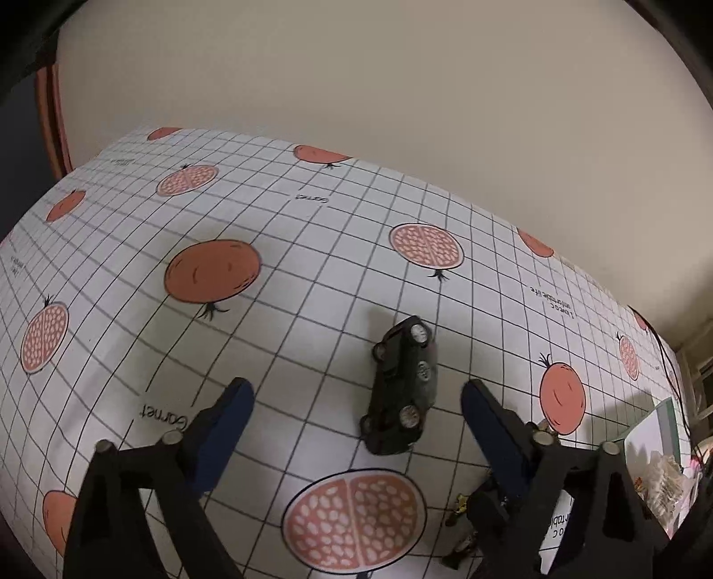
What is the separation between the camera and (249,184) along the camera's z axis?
0.236 m

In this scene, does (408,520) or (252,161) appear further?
(252,161)

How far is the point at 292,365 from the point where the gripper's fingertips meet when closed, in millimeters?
37

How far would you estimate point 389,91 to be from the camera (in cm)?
24.8

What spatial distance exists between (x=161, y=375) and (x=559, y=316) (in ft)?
1.091

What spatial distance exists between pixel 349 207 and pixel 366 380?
0.160m

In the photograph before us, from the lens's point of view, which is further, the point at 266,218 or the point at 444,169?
the point at 444,169

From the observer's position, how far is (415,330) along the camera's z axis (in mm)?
135

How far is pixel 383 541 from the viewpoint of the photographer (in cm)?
9.8

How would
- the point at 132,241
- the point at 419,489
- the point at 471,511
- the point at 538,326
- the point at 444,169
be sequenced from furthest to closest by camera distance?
the point at 444,169 > the point at 538,326 > the point at 132,241 > the point at 419,489 > the point at 471,511

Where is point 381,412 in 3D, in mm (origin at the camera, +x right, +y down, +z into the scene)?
(12, 50, 124)

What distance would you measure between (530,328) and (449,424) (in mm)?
123

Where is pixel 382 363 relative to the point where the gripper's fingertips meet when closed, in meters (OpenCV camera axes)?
(0.015, -0.004, 0.017)

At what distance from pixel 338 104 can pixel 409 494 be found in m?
0.383

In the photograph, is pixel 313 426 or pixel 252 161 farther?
pixel 252 161

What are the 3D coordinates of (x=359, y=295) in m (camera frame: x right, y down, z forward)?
(0.003, -0.007, 0.183)

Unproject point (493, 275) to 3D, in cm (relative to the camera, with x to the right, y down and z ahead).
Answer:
(12.6, -2.8, 22.8)

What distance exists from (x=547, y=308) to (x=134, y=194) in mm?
443

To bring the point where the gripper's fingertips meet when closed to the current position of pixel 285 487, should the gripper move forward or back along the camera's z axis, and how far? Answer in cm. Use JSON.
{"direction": "back", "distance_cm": 2.3}

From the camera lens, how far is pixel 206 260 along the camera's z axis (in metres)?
0.174

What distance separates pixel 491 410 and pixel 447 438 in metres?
0.068

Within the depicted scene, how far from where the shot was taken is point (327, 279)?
0.186 m

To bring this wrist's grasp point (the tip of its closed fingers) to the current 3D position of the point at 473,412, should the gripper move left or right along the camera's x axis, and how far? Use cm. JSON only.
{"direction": "right", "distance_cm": 4.6}

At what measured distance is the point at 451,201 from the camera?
28.9cm

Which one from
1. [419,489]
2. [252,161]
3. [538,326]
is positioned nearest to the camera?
[419,489]

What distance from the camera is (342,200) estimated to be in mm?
244

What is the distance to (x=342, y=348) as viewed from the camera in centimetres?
15.8
